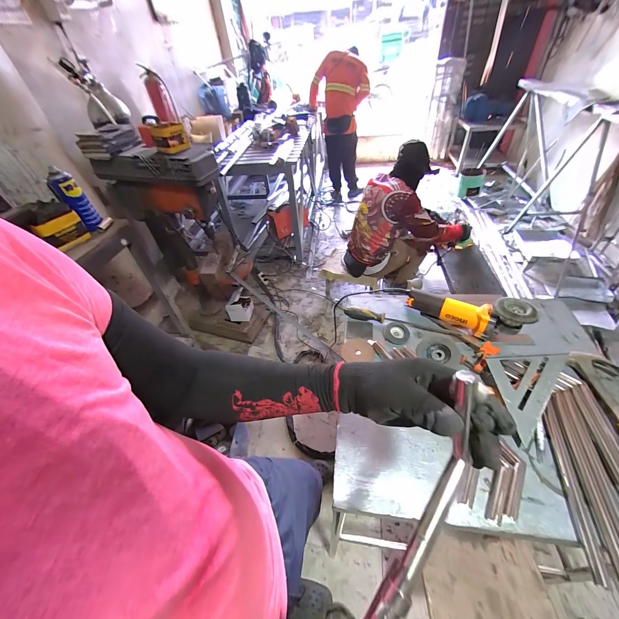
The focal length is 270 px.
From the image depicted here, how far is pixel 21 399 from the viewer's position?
6.24 inches

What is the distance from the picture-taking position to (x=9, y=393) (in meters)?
0.154

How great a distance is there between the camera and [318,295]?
2.229 metres

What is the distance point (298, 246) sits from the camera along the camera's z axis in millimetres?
2561

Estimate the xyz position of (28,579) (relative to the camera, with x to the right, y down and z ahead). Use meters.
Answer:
(-0.144, 0.139, 0.139)

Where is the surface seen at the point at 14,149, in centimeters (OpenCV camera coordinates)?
(-144.1, -78.0, 132.8)

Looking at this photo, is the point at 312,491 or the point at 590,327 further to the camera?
the point at 590,327

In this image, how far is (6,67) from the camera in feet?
4.161

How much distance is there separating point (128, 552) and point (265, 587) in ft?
0.687

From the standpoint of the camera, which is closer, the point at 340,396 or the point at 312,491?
the point at 340,396

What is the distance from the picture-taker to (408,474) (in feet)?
1.628

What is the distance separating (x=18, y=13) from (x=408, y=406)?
2.528 metres

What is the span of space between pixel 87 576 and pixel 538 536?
1.942 ft

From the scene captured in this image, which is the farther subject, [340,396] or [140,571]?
[340,396]

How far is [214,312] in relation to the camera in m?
1.979

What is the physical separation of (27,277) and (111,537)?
188 mm

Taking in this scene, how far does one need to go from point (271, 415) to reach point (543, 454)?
1.697 feet

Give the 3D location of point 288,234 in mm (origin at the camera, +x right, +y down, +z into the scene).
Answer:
(-197, -696, 2509)

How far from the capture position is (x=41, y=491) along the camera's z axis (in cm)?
15.3

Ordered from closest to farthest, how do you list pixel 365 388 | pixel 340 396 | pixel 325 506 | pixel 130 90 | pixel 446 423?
pixel 446 423, pixel 365 388, pixel 340 396, pixel 325 506, pixel 130 90

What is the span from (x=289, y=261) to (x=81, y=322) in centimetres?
238.0

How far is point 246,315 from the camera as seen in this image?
1843mm

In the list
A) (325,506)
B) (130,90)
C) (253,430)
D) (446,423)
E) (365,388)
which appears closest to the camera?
(446,423)
